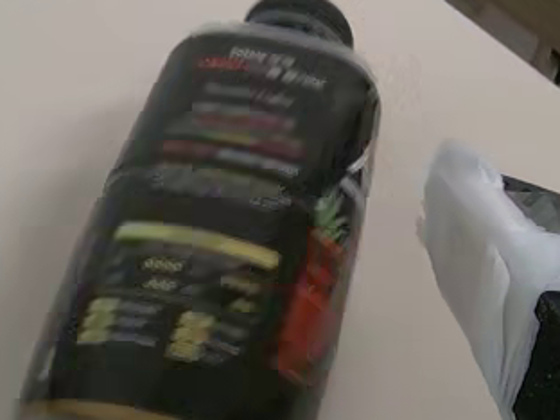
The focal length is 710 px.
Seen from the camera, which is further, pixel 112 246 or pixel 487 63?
pixel 487 63

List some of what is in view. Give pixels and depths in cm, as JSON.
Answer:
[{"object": "coffee bottle", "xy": [198, 253], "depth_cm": 14.2}]

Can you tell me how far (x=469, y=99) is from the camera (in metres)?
0.277

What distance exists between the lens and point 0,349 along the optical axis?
0.199 meters

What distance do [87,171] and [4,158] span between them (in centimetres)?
3.0

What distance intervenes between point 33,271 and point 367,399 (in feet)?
0.353

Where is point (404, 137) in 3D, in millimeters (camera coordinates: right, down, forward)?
(46, -27, 262)

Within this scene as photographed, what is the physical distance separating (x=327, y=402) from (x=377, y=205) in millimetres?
74

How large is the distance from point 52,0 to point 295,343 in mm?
226

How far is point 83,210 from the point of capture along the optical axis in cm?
23.2

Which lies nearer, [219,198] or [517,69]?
[219,198]

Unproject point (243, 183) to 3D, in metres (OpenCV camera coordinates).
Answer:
(-0.008, -0.006, 0.154)

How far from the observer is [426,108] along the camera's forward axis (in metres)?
0.273

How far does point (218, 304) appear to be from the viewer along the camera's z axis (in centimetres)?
13.6

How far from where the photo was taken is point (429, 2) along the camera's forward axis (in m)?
0.317

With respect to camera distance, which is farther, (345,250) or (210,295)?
(345,250)

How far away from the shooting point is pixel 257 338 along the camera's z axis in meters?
0.137

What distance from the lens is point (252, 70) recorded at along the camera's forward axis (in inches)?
7.03
